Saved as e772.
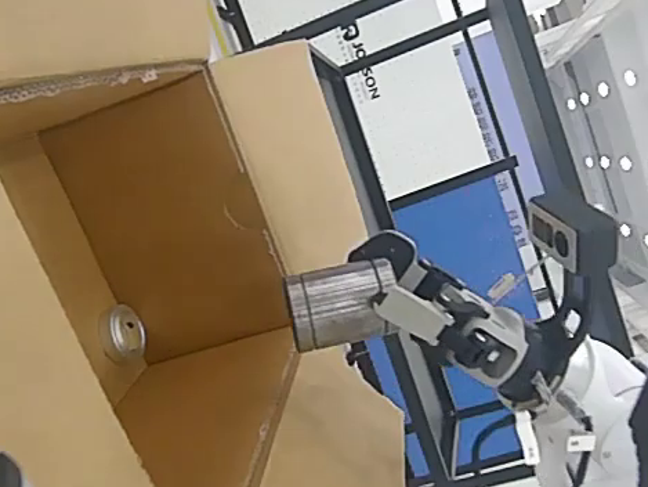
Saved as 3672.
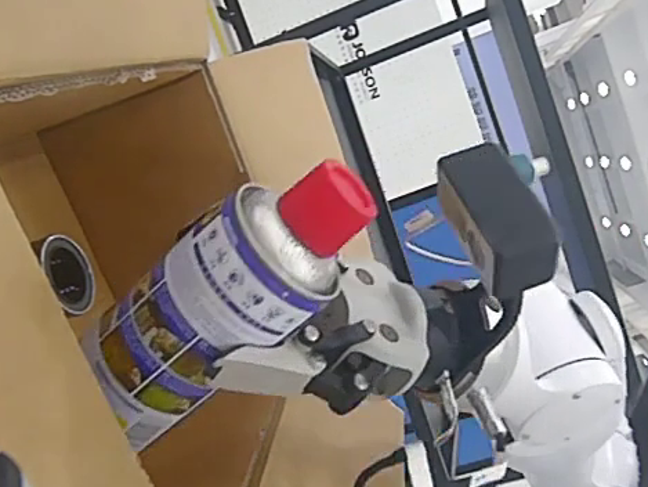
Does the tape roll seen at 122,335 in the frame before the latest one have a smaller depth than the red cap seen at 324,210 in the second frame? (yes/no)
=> no
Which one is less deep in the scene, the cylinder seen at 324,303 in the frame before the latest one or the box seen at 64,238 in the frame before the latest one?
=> cylinder
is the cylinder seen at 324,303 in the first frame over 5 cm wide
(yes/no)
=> yes
